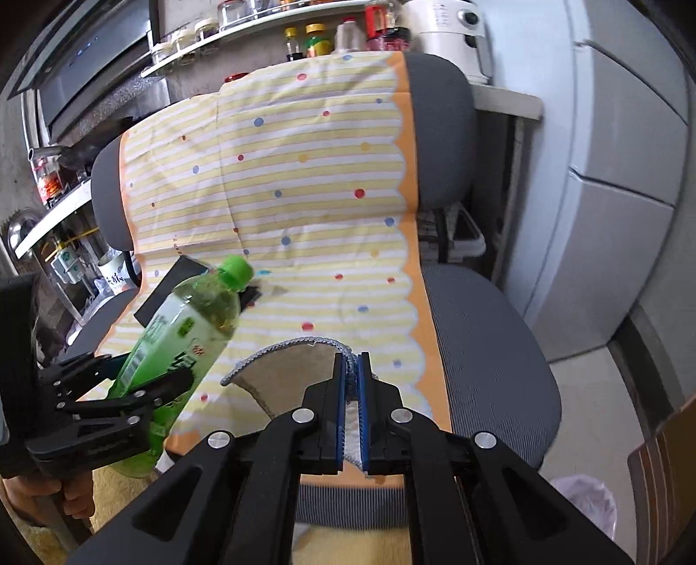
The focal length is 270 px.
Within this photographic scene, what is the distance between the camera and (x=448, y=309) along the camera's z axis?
1.097ft

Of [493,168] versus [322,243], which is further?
[493,168]

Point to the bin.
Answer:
(584, 505)

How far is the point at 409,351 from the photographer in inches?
11.59

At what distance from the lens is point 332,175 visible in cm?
37.7

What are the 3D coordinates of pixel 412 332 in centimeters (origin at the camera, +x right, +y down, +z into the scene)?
(7.7, 6.0, 31.5)

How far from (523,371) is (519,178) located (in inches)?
19.54

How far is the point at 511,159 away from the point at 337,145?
15.44 inches

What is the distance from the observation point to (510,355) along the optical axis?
0.850 feet

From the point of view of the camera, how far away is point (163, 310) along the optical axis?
17.2 centimetres

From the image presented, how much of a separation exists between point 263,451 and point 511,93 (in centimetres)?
60.9

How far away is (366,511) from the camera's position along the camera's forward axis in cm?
16.9

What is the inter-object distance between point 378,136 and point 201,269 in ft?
1.241

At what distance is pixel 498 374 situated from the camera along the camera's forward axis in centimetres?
24.5

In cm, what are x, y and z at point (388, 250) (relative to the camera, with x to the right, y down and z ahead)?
(6.5, -5.2, 43.4)

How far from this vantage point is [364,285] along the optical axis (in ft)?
1.338

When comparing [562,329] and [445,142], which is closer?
[445,142]

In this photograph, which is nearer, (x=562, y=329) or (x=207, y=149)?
(x=207, y=149)
